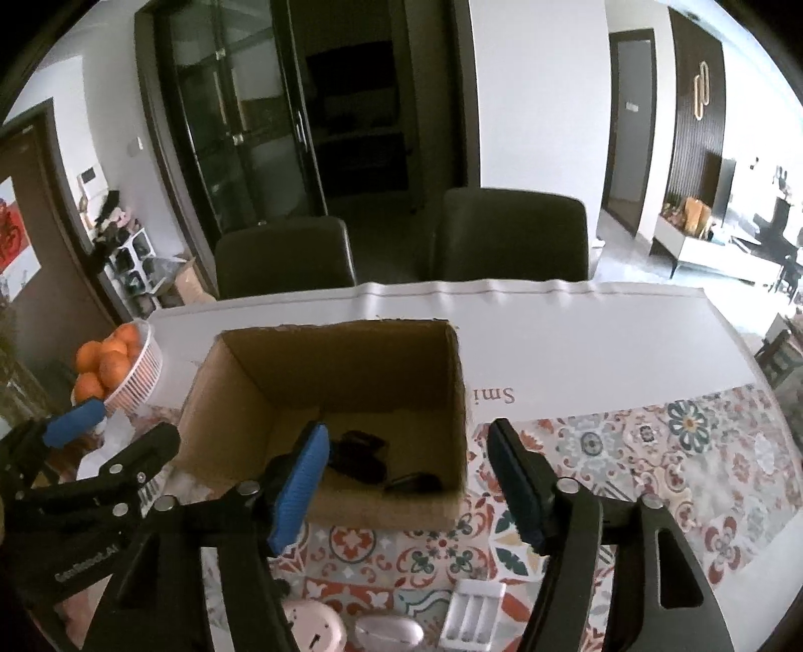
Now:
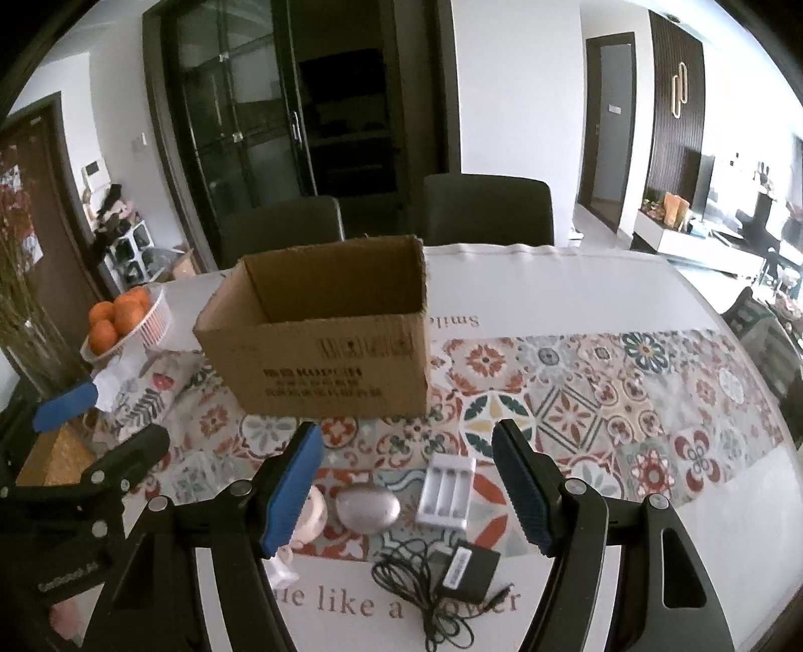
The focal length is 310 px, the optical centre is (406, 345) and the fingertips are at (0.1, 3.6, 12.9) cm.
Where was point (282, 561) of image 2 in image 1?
out of view
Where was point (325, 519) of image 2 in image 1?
[345, 642]
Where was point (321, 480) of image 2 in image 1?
[336, 595]
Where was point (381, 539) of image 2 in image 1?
out of view
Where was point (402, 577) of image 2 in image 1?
out of view
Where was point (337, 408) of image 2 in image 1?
[351, 515]
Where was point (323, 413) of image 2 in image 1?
[335, 520]
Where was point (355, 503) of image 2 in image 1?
[375, 630]
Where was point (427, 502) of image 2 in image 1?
[451, 627]
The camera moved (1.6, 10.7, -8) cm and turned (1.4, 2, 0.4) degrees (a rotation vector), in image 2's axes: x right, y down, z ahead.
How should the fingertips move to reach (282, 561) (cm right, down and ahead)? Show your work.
Same point in image 1: out of view, so can't triangulate
Estimated depth ≈ 20.7 cm
Right of the camera ≈ -10.9 cm
Down from the camera ≈ 19.0 cm
Offset = (right, down, depth) − fingertips = (-10.9, 19.0, 20.7) − (0.1, 3.6, 12.9) = (-11.0, 15.4, 7.8) cm
If I closed now, would that point be between the fingertips? no
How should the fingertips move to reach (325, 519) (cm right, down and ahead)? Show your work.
Same point in image 1: (345, 642)
Lens distortion: too large to triangulate
Estimated depth ≈ 24.6 cm
Right of the camera ≈ -7.4 cm
Down from the camera ≈ 16.0 cm
Offset = (right, down, depth) − fingertips = (-7.4, 16.0, 24.6) − (0.1, 3.6, 12.9) = (-7.5, 12.4, 11.7) cm
If I closed now, would that point be between the fingertips? no
